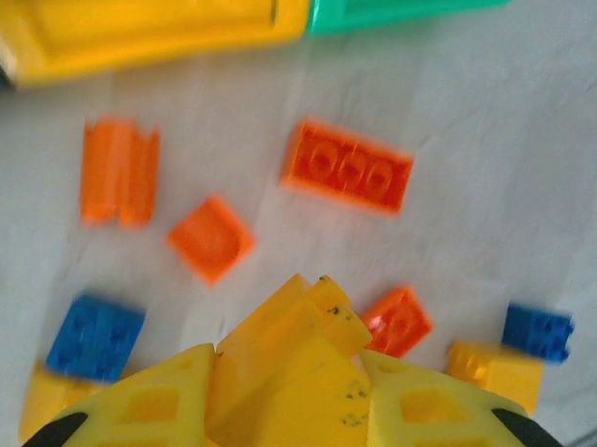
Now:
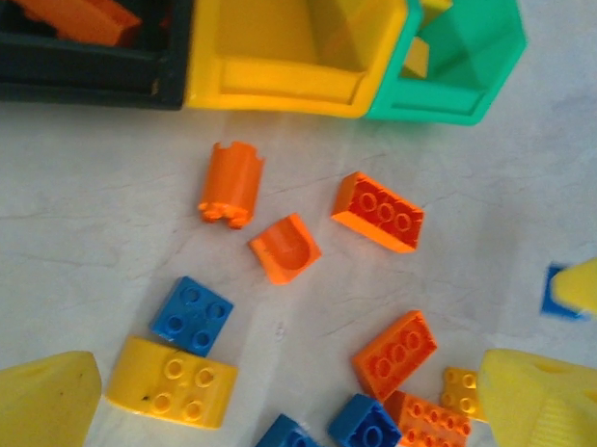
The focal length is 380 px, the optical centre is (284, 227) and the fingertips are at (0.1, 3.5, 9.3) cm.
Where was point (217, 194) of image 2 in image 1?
[92, 193]
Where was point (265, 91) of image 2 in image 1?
[123, 35]
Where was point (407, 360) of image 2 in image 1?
[391, 348]
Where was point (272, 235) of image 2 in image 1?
[189, 226]
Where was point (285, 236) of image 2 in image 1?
[206, 226]
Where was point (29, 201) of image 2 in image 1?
out of view
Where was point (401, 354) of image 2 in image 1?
[383, 341]
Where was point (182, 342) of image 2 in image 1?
[83, 369]
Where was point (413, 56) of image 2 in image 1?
out of view
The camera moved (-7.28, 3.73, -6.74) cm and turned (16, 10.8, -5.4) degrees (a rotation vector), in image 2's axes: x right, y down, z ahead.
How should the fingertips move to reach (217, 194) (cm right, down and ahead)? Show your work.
Same point in image 1: (92, 193)
Lens distortion: small
With the camera's turn undone = (92, 193) rotated by (-16, -10.8, 5.4) degrees = (-11, 278)
Parallax in x = -11 - 217 = -228 px
Pixels from centre = -11 - 284 = -295 px
Depth = (focal length * move right - pixels from centre * move ahead) / parallax = (380 * (-7.28) - (-295) * (-6.74)) / (-228) = (-2766.4 - 1988.3) / (-228) = -4754.7 / (-228) = 20.9 cm
Right of the camera = (x - centre x) * depth / focal length = (217 - 284) * 20.9 / 380 = -3.7 cm
Down from the camera = (y - centre y) * depth / focal length = (194 - 227) * 20.9 / 380 = -1.8 cm
Offset = (right, down, depth) - fingertips = (-3.7, -1.8, 20.9) - (0.1, 3.5, 9.3) = (-3.8, -5.3, 11.6) cm
Would the fingertips close on that exact spot? no
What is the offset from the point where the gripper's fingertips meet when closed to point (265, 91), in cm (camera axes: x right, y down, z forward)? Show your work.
Same point in image 1: (123, 35)
Lens distortion: small
With the camera's turn undone = (123, 35) rotated by (-16, -10.8, 5.4) degrees = (67, 126)
Parallax in x = 67 - 265 = -198 px
Pixels from centre = 67 - 284 = -217 px
Depth = (focal length * move right - pixels from centre * move ahead) / parallax = (380 * (-7.28) - (-217) * (-6.74)) / (-198) = (-2766.4 - 1462.58) / (-198) = -4228.98 / (-198) = 21.4 cm
Right of the camera = (x - centre x) * depth / focal length = (265 - 284) * 21.4 / 380 = -1.1 cm
Down from the camera = (y - centre y) * depth / focal length = (91 - 227) * 21.4 / 380 = -7.7 cm
Offset = (right, down, depth) - fingertips = (-1.1, -7.7, 21.4) - (0.1, 3.5, 9.3) = (-1.2, -11.2, 12.1) cm
Would the fingertips close on that exact spot? no
